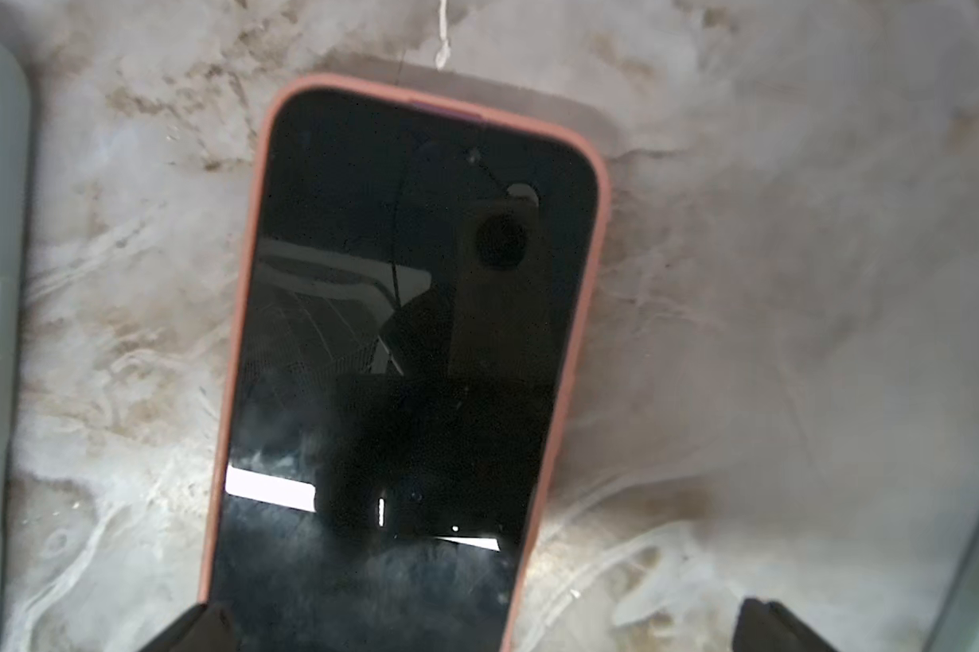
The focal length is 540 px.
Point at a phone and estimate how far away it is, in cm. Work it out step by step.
Pixel: (430, 207)
Opposite edges: (225, 402), (549, 471)
Apparent size = √((549 − 225)² + (471 − 402)²) = 331 px
Real size ≈ 7.3 cm
Distance = focal length × real size ÷ apparent size = 540 × 7.3 ÷ 331 = 11.9 cm
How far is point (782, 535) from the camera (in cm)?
13.2
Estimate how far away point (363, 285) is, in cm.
11.6
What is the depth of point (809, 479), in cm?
13.0
